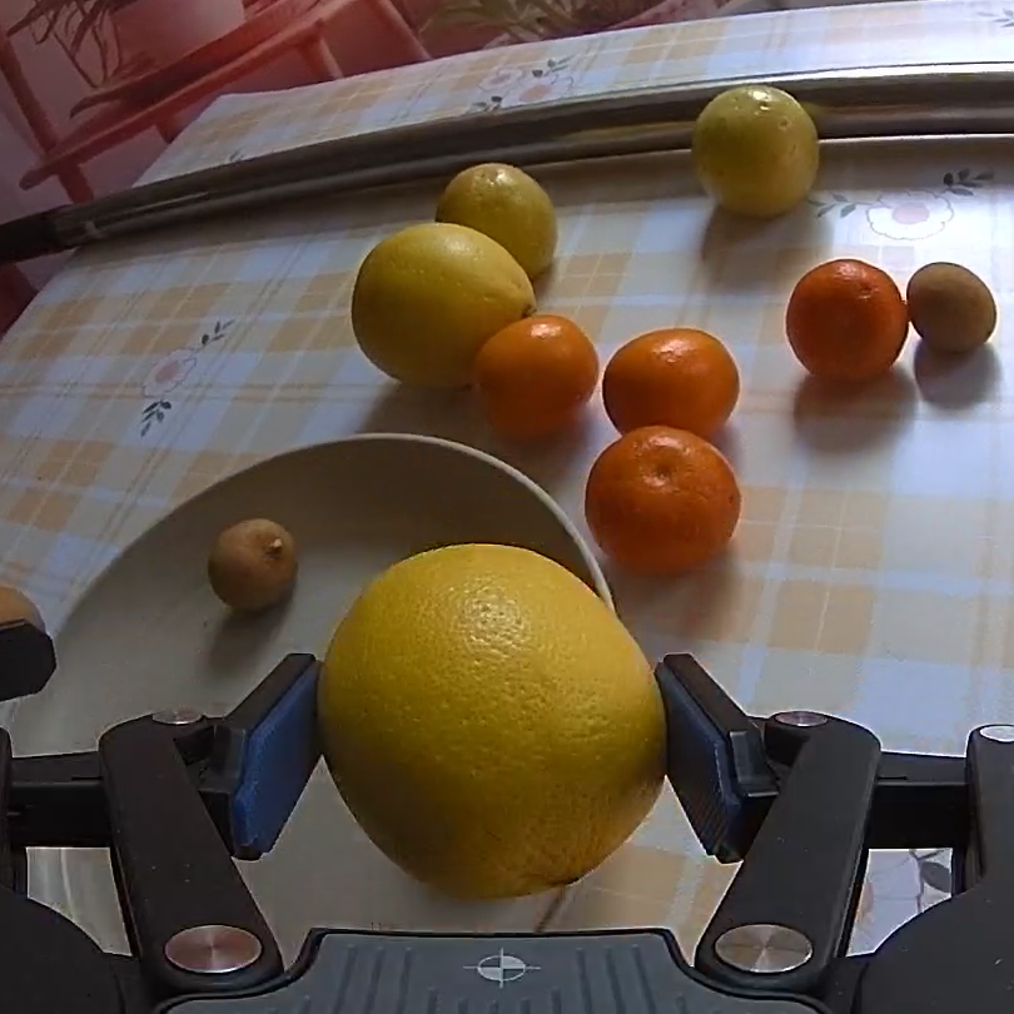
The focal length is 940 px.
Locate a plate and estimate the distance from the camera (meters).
334,458, 0.288 m
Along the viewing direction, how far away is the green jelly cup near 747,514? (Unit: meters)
No green jelly cup in view, so I can't say.
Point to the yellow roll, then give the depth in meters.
I'd need a view that shows the yellow roll, and this one doesn't.
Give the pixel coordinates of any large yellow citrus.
497,721
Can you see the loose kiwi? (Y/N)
Y
